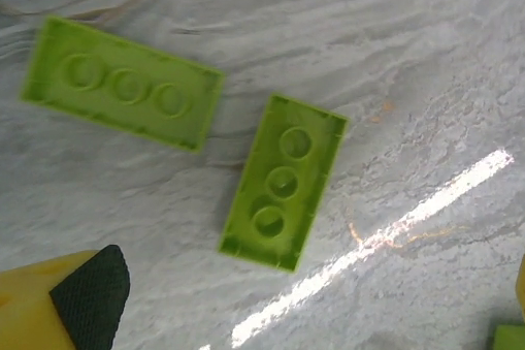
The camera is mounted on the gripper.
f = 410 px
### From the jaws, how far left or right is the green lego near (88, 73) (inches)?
3.2in left

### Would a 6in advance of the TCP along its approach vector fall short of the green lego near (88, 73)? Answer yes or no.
no

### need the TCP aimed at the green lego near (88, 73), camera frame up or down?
up

